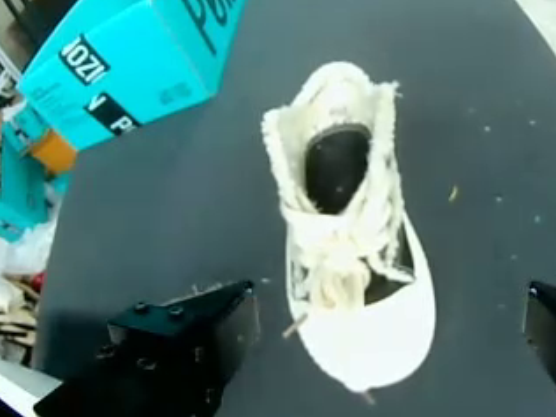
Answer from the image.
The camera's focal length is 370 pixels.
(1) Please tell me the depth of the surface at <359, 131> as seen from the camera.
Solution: about 247 mm
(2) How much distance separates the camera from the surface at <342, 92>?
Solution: about 320 mm
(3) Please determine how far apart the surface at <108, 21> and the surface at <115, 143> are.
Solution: about 194 mm
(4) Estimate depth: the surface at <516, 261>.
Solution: about 223 mm
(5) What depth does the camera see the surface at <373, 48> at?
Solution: about 384 mm
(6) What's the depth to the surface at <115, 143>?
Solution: about 509 mm
